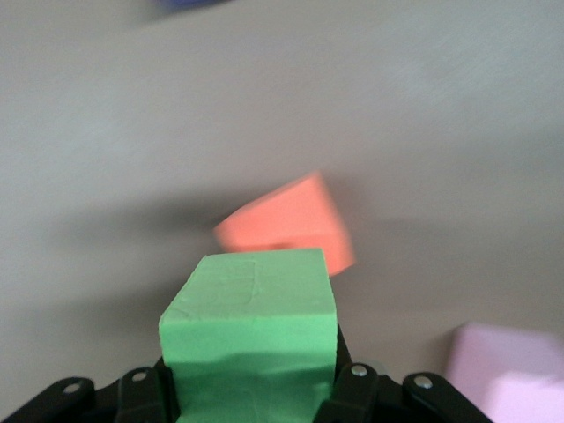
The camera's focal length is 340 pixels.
Need depth of the green block at (x=251, y=327) from the camera.
1: 6.0 cm
2: 11.5 cm
-> 2: 11.5 cm
At what distance from the camera does the spot at (x=401, y=270) appear?
1: 9.6 cm
2: 26.3 cm
3: 5.8 cm
4: 15.9 cm
-> 2: 26.3 cm
Which is nearest the camera out of the spot at (x=161, y=160) and the spot at (x=321, y=364)?
1: the spot at (x=161, y=160)
2: the spot at (x=321, y=364)
-> 2: the spot at (x=321, y=364)
How far from the camera would you say the spot at (x=444, y=131) is?
1: 9.0 cm
2: 14.6 cm
3: 38.3 cm
4: 23.6 cm
-> 4: 23.6 cm
Pick the farther one: the spot at (x=389, y=408) or the spot at (x=527, y=71).
1: the spot at (x=527, y=71)
2: the spot at (x=389, y=408)
-> 1: the spot at (x=527, y=71)
Depth of the spot at (x=545, y=307) from the viewer?
1: 25.3 cm
2: 35.9 cm
-> 1: 25.3 cm
